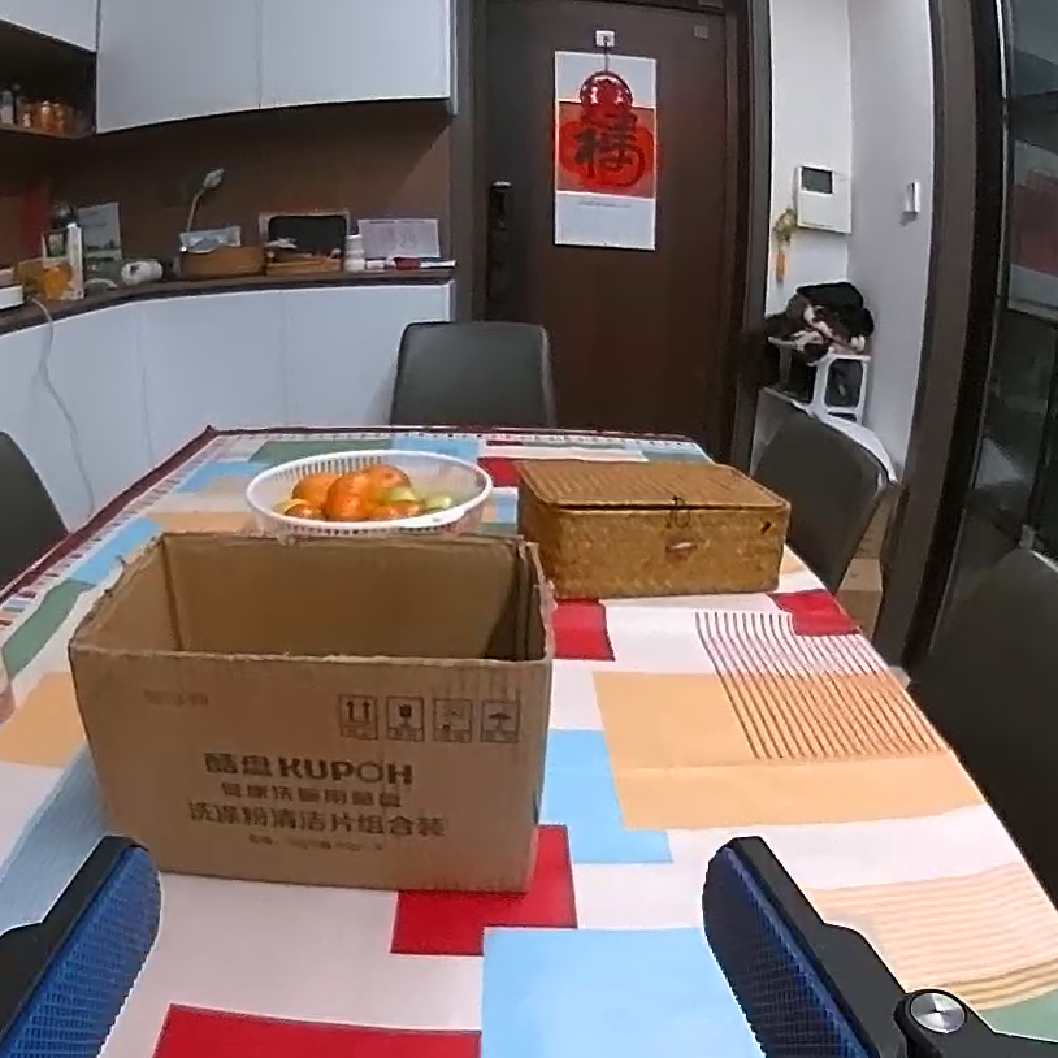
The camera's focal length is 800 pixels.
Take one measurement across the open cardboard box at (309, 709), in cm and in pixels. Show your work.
Physical size ≈ 20.5 cm
Opposite edges: (304, 885), (314, 537)
Size in pixels = √((314 - 304)² + (885 - 537)²) = 348 px
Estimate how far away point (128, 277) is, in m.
2.046
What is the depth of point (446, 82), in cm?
175.5
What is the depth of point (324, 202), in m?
2.170
